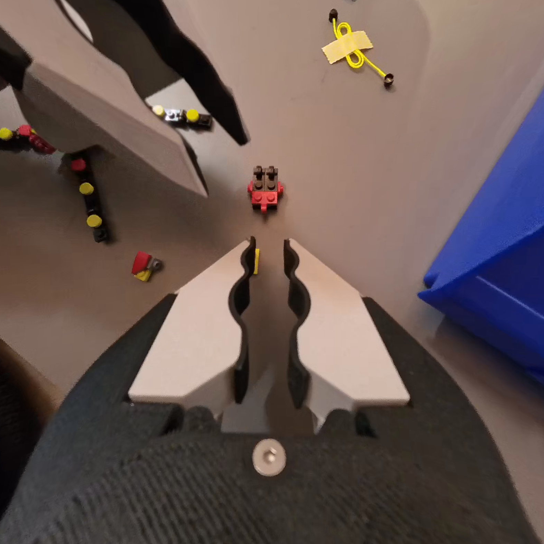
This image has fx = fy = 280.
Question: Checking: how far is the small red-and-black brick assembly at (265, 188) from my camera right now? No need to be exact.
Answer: About 17 cm from the camera.

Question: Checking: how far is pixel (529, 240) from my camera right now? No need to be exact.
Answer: About 8 cm from the camera.

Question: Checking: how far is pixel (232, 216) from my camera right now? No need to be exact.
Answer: About 18 cm from the camera.

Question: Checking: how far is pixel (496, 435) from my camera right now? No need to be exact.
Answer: About 16 cm from the camera.

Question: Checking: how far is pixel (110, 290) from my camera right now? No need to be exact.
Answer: About 17 cm from the camera.

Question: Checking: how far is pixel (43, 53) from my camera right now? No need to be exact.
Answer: About 7 cm from the camera.

